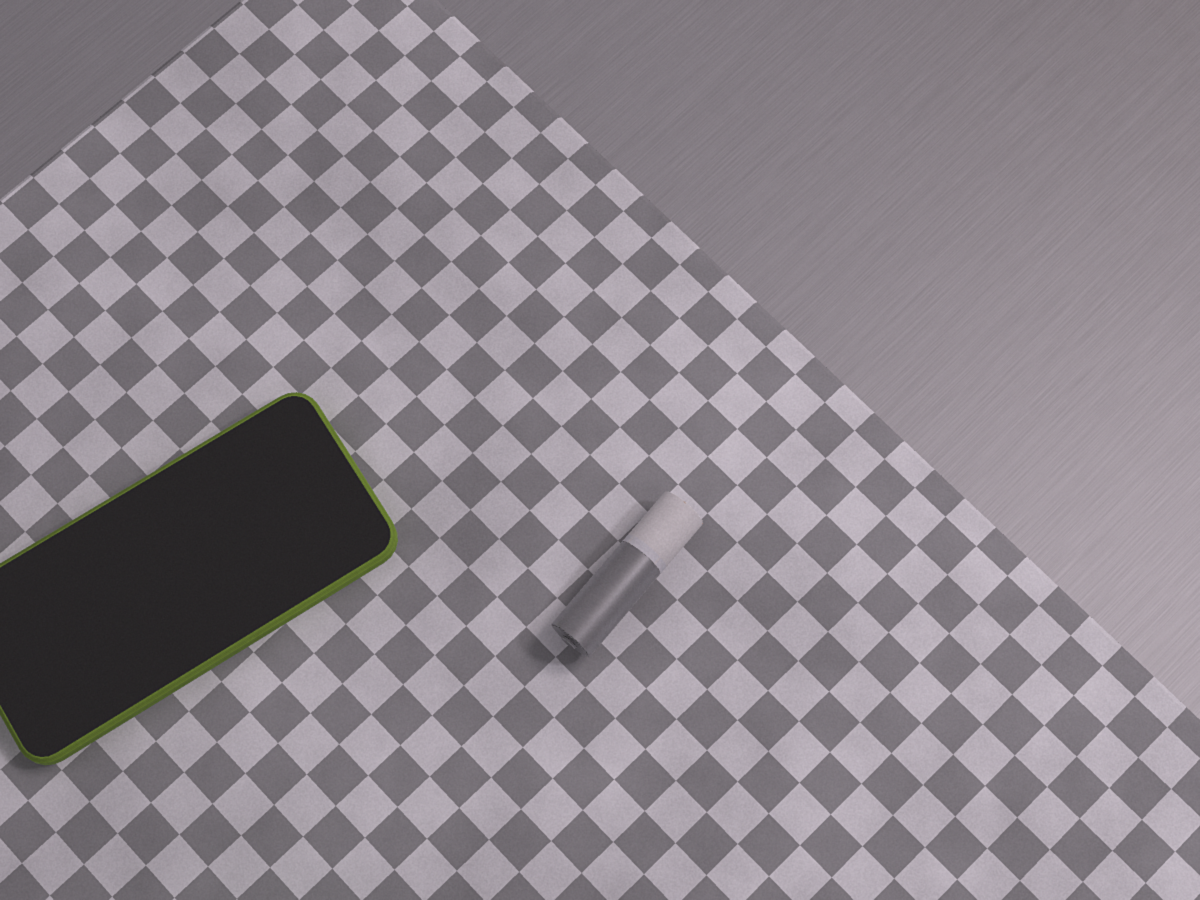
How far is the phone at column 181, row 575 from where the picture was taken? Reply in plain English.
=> The camera is 75.2 centimetres from the phone at column 181, row 575.
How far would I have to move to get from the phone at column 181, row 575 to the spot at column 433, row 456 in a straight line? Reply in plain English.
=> Just about 10.2 centimetres.
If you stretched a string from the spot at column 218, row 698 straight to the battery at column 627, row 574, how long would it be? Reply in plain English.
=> 15.5 centimetres or so.
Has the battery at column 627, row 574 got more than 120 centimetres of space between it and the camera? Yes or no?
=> No.
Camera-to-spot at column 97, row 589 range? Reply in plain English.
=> 75.1 centimetres.
